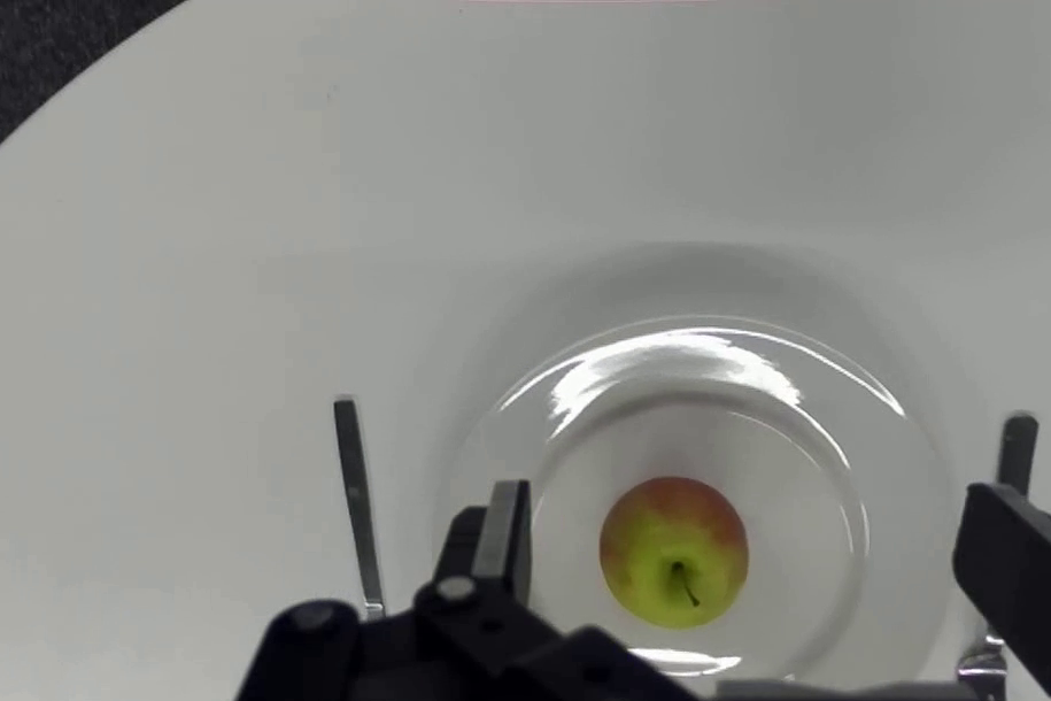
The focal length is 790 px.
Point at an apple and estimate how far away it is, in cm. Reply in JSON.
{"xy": [673, 552], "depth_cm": 33.3}
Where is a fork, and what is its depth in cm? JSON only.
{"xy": [1017, 452], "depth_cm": 38.9}
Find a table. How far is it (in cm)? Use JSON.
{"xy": [151, 460], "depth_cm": 40.8}
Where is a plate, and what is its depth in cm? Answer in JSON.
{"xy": [791, 540], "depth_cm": 39.8}
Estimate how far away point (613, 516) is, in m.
0.351
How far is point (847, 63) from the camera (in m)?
0.350
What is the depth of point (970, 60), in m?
0.348
